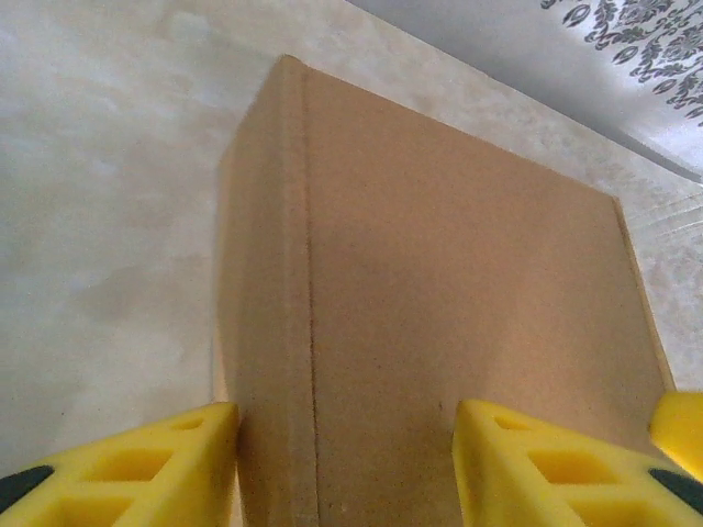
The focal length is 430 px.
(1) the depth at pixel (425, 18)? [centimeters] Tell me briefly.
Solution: The estimated depth of pixel (425, 18) from the camera is 24.3cm.
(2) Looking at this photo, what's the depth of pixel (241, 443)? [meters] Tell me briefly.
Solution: Seen from the camera, pixel (241, 443) lies at a depth of 0.087m.
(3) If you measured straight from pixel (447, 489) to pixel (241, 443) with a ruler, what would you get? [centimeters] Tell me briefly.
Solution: From pixel (447, 489) to pixel (241, 443) it is 4.2cm.
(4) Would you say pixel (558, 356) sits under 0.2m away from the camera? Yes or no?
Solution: Yes
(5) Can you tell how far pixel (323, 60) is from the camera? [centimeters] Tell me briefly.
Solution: The camera is separated from pixel (323, 60) by 18.2cm.
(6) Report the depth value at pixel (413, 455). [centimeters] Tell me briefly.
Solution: Pixel (413, 455) is at a depth of 8.3cm.
